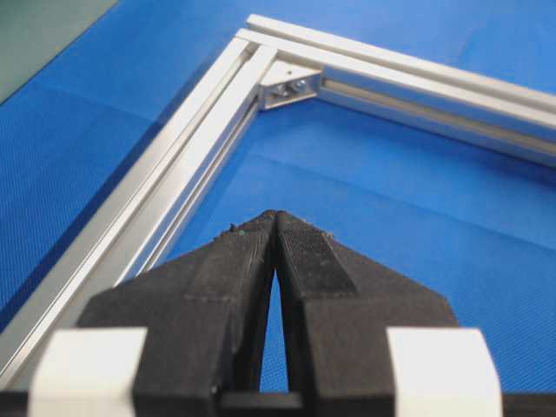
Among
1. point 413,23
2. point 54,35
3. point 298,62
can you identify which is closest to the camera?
point 298,62

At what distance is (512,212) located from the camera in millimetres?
301

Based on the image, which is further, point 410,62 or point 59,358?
point 410,62

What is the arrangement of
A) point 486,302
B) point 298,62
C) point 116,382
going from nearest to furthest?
point 116,382
point 486,302
point 298,62

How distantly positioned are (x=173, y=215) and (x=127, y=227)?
2.3 cm

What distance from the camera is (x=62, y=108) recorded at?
32.9 cm

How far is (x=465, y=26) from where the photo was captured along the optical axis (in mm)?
419

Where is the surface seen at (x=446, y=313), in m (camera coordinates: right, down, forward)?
(0.023, 0.014, 0.071)

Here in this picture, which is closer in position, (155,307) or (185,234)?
(155,307)

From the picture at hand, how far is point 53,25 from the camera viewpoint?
1.256 ft

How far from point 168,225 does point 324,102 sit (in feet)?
0.480

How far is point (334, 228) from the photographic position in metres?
0.284

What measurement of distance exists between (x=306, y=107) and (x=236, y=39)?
0.191 ft

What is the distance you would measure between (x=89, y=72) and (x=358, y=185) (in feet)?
0.610

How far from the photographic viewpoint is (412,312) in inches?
2.82

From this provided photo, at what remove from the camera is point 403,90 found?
31.7 centimetres

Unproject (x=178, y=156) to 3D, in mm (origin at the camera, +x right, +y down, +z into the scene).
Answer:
(-43, -23, 268)

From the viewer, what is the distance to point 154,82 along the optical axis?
1.147ft

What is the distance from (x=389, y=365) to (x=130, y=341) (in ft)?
0.102

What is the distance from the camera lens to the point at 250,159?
31.1 centimetres

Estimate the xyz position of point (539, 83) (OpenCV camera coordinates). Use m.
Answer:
(0.186, -0.083, 0.378)

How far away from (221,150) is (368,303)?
0.232 metres

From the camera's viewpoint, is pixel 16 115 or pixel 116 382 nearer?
pixel 116 382
